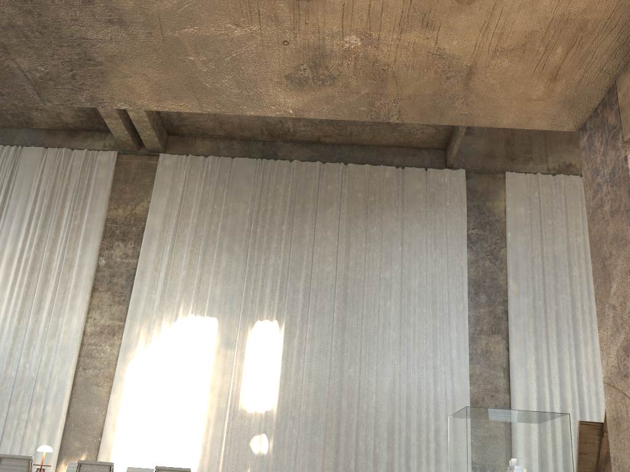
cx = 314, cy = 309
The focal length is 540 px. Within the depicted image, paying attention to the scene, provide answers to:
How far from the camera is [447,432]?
37.3 feet

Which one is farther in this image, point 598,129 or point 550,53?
point 598,129

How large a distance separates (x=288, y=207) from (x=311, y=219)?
2.13 ft

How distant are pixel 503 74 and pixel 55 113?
42.1 ft

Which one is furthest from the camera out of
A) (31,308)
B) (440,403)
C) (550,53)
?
(31,308)

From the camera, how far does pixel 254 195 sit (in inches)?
522

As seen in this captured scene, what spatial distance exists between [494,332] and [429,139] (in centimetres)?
507

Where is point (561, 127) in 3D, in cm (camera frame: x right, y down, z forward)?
(202, -149, 444)

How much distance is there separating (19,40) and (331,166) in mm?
9988

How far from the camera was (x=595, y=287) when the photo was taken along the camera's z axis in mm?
4024

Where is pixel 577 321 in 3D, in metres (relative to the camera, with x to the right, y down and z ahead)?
(5.84, 0.27, 12.04)

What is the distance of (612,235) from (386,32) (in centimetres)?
212

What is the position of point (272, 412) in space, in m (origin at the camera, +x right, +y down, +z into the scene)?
(-0.91, 2.23, 11.62)

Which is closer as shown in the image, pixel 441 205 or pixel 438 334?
pixel 438 334

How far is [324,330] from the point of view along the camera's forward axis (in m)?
12.1

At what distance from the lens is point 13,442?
37.4 feet

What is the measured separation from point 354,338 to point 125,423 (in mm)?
5266

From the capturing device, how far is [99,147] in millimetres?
13982

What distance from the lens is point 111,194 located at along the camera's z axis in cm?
1352

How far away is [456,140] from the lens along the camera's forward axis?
1260 centimetres

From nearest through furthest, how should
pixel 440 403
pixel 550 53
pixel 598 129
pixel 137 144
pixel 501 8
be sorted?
pixel 501 8, pixel 550 53, pixel 598 129, pixel 440 403, pixel 137 144

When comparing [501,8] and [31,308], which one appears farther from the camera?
[31,308]

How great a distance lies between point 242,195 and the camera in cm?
1327
